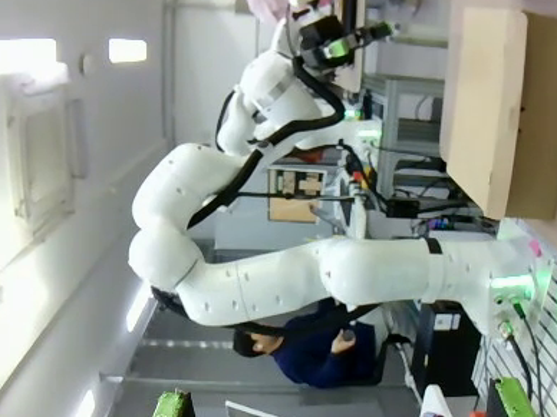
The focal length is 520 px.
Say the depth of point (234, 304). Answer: The depth is 0.85 metres.
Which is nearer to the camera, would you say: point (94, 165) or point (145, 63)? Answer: The nearer one is point (94, 165).
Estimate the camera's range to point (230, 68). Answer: 5.57 metres.
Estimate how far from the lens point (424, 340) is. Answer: Close to 2.26 metres.
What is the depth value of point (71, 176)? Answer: It's 3.21 metres away.
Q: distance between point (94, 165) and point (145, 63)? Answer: My estimate is 1.53 metres.
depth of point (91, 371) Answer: That's 3.30 metres.
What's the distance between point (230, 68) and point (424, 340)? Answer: Approximately 4.11 metres.
